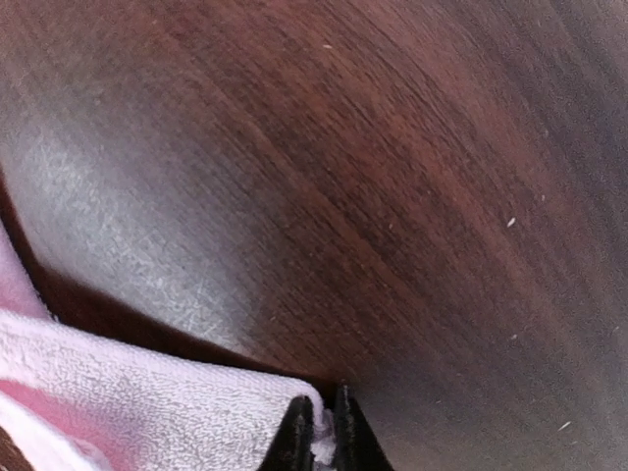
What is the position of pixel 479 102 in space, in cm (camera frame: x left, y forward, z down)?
(-4.1, 7.4, -3.4)

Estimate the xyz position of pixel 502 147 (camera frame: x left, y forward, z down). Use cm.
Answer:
(-4.9, 7.7, -2.3)

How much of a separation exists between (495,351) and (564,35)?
0.101m

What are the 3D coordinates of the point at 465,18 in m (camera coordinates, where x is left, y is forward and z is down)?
(-0.039, 0.069, -0.057)

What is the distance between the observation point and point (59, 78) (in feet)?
0.228

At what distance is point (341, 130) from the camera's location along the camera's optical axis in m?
0.076

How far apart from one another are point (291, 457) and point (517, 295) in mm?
76

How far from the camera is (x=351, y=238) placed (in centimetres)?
8.2

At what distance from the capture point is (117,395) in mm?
79

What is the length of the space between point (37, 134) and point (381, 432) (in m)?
0.145

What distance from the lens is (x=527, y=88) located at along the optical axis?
73 millimetres

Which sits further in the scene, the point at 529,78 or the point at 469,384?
the point at 469,384

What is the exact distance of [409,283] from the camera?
0.085 metres

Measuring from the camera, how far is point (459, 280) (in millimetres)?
85

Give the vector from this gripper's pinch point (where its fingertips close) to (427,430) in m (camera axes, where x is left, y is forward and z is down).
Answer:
(-0.036, 0.005, 0.014)

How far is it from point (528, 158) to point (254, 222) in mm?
75

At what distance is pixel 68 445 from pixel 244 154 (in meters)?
0.114

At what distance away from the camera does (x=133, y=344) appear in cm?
8.8

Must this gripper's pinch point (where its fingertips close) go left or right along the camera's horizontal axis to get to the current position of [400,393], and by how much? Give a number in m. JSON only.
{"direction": "right", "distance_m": 0.024}

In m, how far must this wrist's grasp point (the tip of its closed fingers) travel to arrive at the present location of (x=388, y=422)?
0.023

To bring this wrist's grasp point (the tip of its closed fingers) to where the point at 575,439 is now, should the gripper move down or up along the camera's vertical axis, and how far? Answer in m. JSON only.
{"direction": "down", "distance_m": 0.045}

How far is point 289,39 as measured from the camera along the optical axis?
70mm

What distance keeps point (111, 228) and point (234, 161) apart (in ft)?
0.132
